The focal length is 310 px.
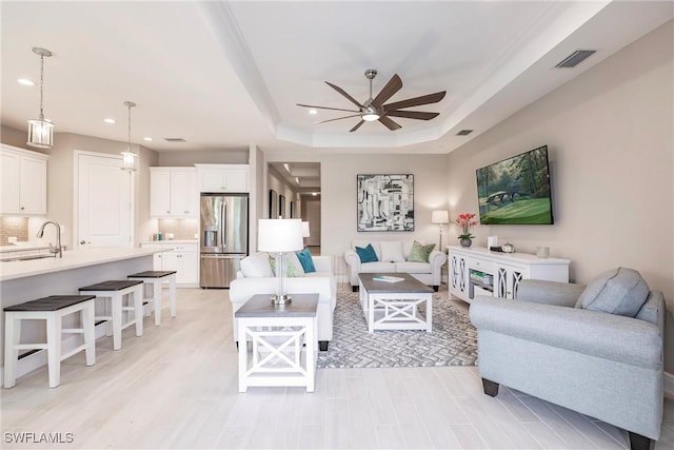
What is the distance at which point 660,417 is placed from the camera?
159 centimetres

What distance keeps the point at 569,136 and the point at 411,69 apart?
182 cm

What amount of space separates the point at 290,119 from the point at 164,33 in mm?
2925

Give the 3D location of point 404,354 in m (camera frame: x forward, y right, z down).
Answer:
(2.93, 0.64, 1.22)

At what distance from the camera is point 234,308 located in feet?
9.93

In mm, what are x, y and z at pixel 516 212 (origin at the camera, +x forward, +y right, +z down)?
(3986, 2300, -162)

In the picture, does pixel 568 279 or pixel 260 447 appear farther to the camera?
pixel 568 279

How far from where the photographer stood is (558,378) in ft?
6.09

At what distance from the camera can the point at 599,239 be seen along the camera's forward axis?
9.58 feet

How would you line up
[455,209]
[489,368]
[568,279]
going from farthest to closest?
[455,209] → [568,279] → [489,368]

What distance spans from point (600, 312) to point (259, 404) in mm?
2239

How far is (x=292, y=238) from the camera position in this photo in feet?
8.11

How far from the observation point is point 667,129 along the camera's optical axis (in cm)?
231

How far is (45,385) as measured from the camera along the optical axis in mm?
2381

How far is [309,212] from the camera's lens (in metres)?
16.8

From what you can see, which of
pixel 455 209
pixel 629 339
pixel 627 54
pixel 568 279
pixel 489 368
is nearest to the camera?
pixel 629 339

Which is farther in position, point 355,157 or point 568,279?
point 355,157

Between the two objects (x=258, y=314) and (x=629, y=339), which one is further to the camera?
(x=258, y=314)

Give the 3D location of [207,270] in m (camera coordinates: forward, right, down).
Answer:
(5.82, -2.41, 0.85)

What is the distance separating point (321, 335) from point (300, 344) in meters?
0.44

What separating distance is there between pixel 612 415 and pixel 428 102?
2762 millimetres

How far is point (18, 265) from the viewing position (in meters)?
2.54

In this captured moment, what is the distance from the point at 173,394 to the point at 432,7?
3540mm
